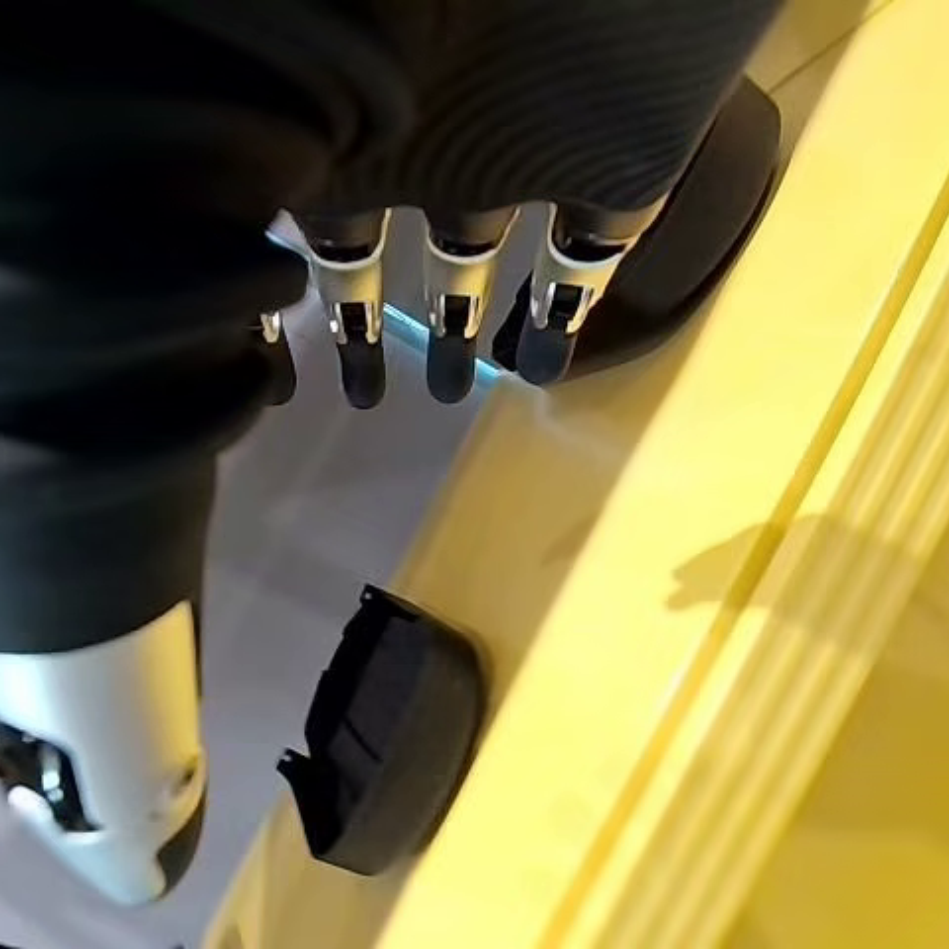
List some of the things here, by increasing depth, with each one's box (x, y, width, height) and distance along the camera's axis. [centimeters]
- black plastic part: [514, 316, 63, 70], 16.8 cm
- black plastic part: [427, 332, 49, 71], 18.8 cm
- black plastic part: [338, 338, 48, 71], 18.9 cm
- black plastic part: [492, 79, 287, 301], 29.5 cm
- black plastic part: [279, 585, 207, 291], 30.8 cm

